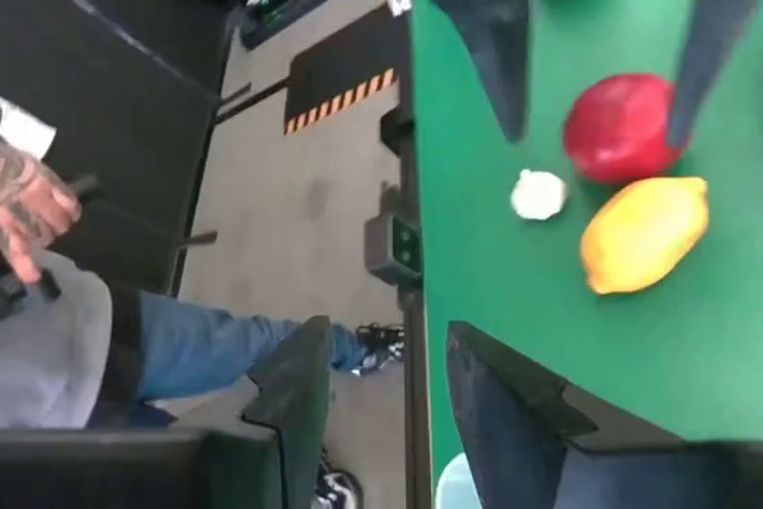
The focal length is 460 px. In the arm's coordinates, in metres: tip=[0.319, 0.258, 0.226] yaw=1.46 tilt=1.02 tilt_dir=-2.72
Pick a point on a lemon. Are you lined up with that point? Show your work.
Lemon: at (647, 226)
Where the gripper would land if lowered straight down: (612, 423)
Gap right in the picture ≈ 0.048 m
Gap up in the picture ≈ 0.094 m
Picture right, in the arm's axes = (cos(yaw), sin(yaw)) = (cos(1.46), sin(1.46)) = (0.111, 0.994)
Picture up, in the arm's axes = (-sin(yaw), cos(yaw)) = (-0.994, 0.111)
Move = gap right × picture right + gap up × picture up = 0.048 × (0.111, 0.994) + 0.094 × (-0.994, 0.111) = (-0.088, 0.058) m
Target = tip + move = (0.319, 0.258) + (-0.088, 0.058) = (0.231, 0.316) m
Length of the move = √((-0.088)² + 0.058²) = 0.105 m
Lined up (within 0.02 m)? 0.105 ≥ 0.02, so no
